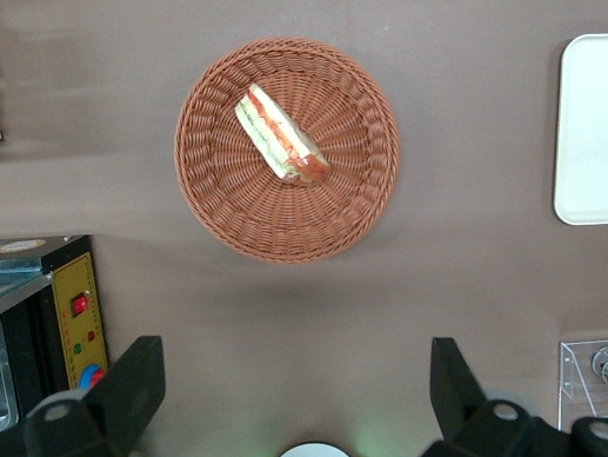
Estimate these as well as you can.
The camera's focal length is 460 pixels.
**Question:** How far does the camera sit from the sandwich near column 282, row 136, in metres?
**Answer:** 0.538 metres

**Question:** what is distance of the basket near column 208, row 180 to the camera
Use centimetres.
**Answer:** 63.0 centimetres

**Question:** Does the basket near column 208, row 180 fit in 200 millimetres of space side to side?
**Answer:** no

